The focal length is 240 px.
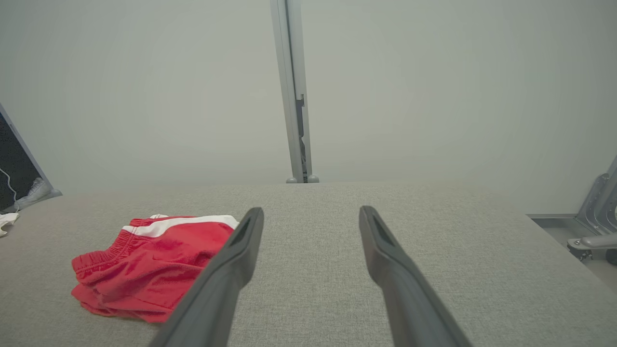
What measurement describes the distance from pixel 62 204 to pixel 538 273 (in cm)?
85.2

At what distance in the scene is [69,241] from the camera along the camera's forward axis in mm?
368

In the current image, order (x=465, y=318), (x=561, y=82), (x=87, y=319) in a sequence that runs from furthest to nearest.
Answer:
(x=561, y=82) → (x=87, y=319) → (x=465, y=318)

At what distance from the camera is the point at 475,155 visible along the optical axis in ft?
2.395

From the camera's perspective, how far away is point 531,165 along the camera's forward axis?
0.722m

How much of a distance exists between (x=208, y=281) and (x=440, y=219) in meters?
0.370

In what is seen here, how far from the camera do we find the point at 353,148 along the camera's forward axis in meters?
0.761

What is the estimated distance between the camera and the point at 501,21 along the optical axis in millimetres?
553

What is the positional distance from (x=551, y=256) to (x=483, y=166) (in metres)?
0.551

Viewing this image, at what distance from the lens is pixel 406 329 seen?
0.062 meters

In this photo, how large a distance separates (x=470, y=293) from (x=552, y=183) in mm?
812

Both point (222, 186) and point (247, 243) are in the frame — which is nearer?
point (247, 243)

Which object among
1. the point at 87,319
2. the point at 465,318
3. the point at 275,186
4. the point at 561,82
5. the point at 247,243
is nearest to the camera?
the point at 247,243

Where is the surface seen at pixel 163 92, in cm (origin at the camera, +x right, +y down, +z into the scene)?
(-43.5, -30.6, 70.9)

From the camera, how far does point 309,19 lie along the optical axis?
598 millimetres

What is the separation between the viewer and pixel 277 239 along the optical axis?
1.105ft

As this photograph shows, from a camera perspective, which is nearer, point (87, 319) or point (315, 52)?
point (87, 319)

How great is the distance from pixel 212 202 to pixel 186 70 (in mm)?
464

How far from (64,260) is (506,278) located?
57.7cm

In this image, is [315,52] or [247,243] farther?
[315,52]

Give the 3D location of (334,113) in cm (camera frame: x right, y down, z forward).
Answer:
(8.0, -23.9, 71.1)

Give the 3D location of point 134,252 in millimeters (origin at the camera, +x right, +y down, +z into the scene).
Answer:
(-197, 67, 268)

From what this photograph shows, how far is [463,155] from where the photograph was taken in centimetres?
73.4
